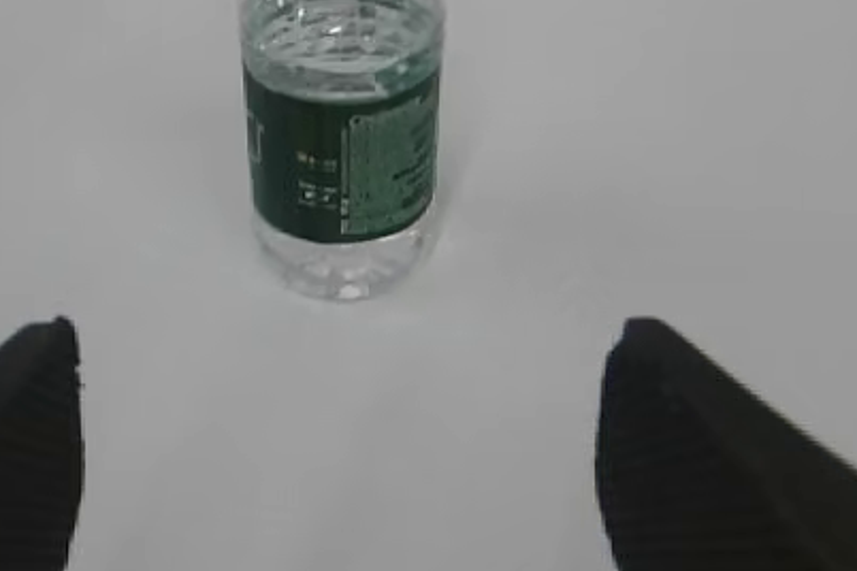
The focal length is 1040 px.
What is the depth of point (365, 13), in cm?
28.2
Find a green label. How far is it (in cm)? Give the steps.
Location: (344, 173)
Opposite edges: (250, 157), (435, 157)
Size in the image = 435 - 250 = 185 px
Physical size ≈ 5.6 cm
Depth = focal length · physical size / size in the image = 1040 · 5.6 / 185 = 31.5 cm
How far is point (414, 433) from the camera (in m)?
0.296
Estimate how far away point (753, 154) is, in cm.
39.6
